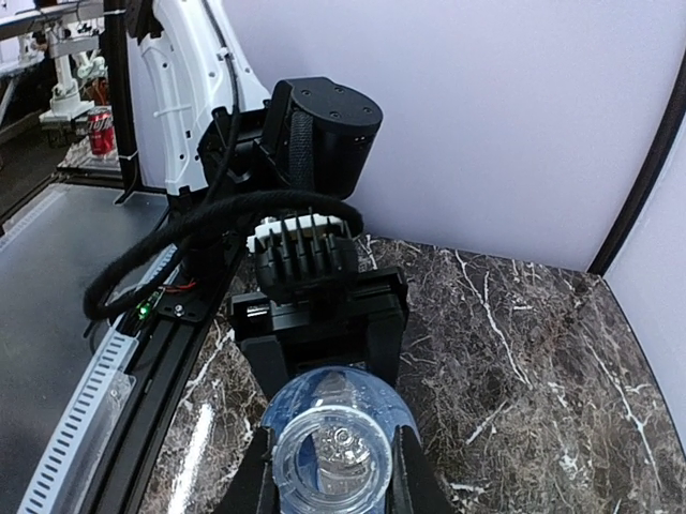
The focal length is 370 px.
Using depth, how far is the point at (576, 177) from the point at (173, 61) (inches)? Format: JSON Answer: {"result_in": 26.7}
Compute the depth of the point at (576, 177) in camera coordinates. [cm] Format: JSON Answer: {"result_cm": 57.5}
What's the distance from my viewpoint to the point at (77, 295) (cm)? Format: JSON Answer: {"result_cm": 44.3}
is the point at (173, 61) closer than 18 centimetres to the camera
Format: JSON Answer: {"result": false}
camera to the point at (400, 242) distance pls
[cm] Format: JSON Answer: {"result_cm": 63.5}
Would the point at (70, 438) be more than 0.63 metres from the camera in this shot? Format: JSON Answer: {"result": false}
